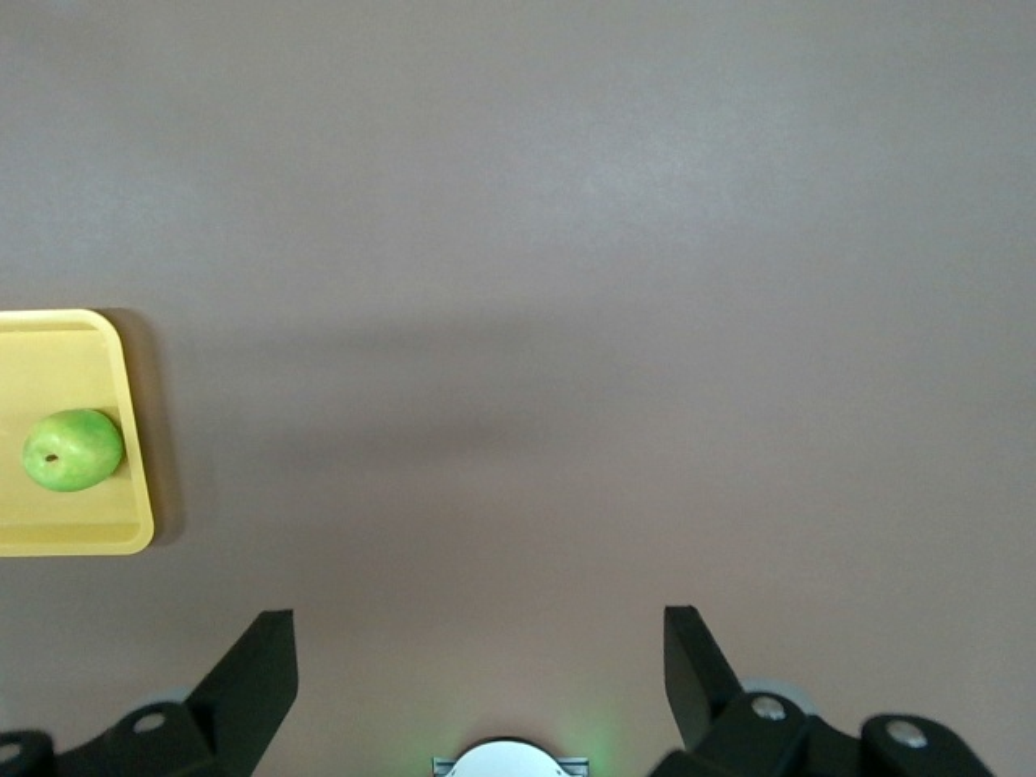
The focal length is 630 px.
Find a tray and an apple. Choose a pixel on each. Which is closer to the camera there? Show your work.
Tray: pixel (65, 525), depth ~ 68.8 cm
Apple: pixel (73, 449), depth ~ 59.7 cm
Comparison: 59.7 < 68.8
Answer: apple
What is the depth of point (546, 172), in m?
0.588
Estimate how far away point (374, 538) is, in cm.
68.3
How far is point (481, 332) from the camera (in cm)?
62.6
